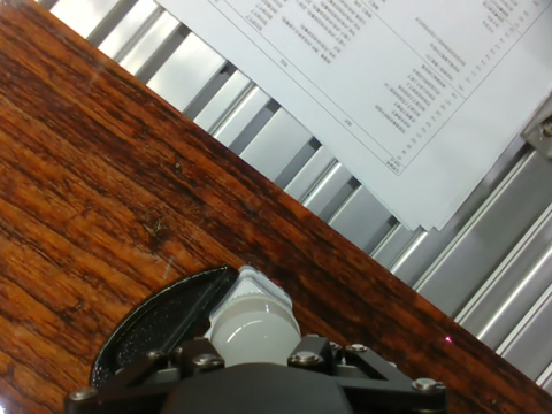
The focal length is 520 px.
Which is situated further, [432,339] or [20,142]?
[432,339]

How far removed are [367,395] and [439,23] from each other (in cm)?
31.1

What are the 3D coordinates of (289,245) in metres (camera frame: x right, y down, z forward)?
(0.009, 0.027, 0.364)

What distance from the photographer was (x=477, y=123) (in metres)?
0.372

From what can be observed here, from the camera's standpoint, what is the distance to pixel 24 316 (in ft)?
1.142

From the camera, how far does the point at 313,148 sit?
363 mm

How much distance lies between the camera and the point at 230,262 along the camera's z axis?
360 mm

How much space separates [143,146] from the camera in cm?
35.1

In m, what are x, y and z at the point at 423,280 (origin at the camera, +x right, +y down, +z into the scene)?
(0.106, 0.052, 0.375)

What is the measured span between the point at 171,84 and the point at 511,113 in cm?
24.0

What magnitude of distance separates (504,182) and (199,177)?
218mm

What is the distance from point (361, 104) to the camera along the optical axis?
0.363 metres

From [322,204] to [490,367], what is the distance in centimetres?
17.0

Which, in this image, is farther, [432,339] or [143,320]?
[432,339]

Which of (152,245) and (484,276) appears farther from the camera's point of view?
(484,276)

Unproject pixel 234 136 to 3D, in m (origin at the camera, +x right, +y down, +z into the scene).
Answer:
(-0.029, -0.049, 0.358)

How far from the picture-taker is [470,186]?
374mm

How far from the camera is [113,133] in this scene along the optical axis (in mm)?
349

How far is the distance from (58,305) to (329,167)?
0.682 ft

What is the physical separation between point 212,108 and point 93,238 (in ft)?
0.393

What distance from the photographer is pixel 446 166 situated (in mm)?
371
